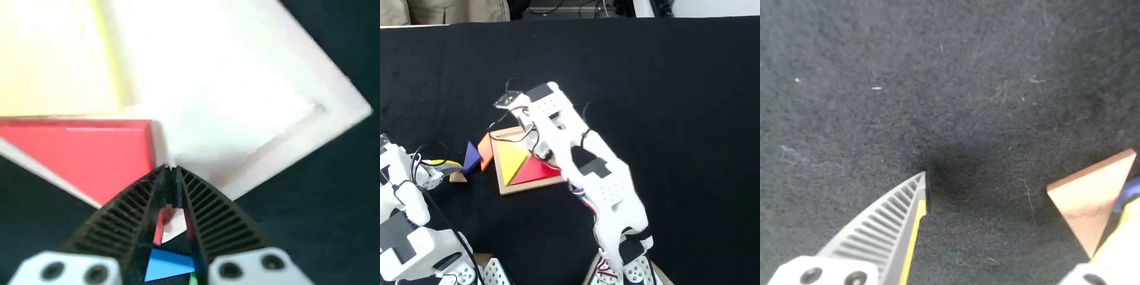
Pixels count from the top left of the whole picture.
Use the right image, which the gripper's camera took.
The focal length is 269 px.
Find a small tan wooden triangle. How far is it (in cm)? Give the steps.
Pixel: (1090, 202)
Endpoints: (1057, 180), (1113, 204)
Apparent size = √((1113 - 1057)² + (204 - 180)²) = 61 px
Physical size ≈ 2.7 cm
Depth = focal length · physical size / apparent size = 269 · 2.7 / 61 = 11.9 cm
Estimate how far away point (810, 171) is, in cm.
11.7
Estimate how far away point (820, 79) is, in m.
0.09
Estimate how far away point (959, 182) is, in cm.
11.8
